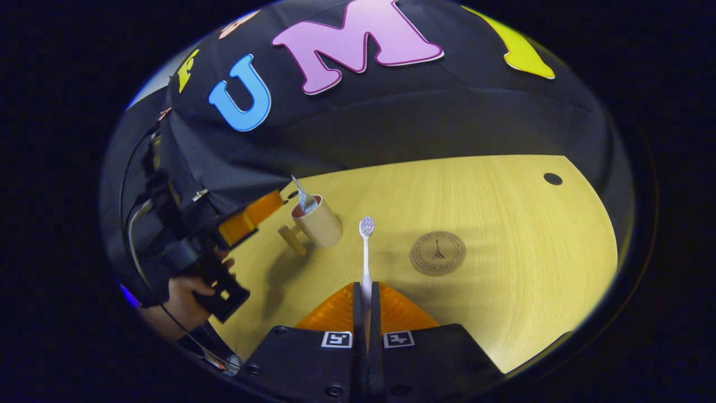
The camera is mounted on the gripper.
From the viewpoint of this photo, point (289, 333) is 6.2 centimetres away.
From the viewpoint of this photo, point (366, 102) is 38.0 centimetres away.
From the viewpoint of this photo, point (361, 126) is 44.8 centimetres away.
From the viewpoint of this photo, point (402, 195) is 40.8 centimetres away.
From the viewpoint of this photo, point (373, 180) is 51.7 centimetres away.
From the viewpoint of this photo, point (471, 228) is 26.3 centimetres away.
